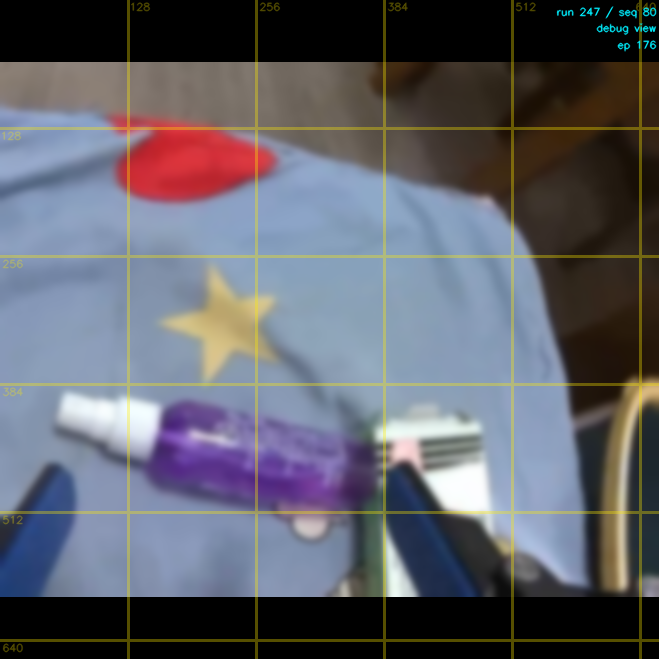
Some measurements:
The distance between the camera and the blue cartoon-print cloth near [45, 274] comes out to 176 mm.
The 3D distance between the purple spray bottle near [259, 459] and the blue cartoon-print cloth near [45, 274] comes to 116 mm.
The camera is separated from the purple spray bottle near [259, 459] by 173 mm.
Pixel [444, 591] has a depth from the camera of 80 mm.
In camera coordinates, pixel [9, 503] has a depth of 140 mm.
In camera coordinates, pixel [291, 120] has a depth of 663 mm.
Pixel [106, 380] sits 177 mm from the camera.
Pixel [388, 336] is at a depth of 260 mm.
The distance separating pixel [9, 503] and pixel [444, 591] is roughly 151 mm.
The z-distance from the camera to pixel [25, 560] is 72 mm.
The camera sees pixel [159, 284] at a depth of 202 mm.
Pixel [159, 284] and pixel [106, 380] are 49 mm apart.
